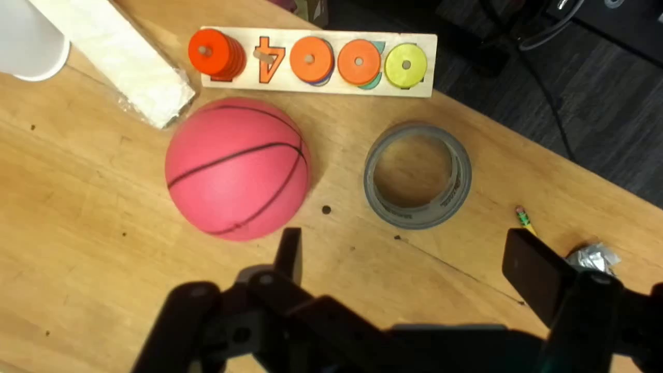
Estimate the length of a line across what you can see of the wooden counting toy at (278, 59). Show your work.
Actual span ≈ 20.8 cm
Edges: (189, 56), (433, 66)
Span in the image = sqrt((433 - 189)^2 + (66 - 56)^2) = 244 px
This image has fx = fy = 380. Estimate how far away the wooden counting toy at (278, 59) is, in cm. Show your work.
Distance = focal length * actual span / span in the image = 380 * 20.8 / 244 = 32.4 cm
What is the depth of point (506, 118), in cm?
119.4
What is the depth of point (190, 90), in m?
0.359
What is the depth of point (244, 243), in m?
0.407
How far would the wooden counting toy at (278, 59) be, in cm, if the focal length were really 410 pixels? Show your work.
Distance = focal length * actual span / span in the image = 410 * 20.8 / 244 = 35.0 cm
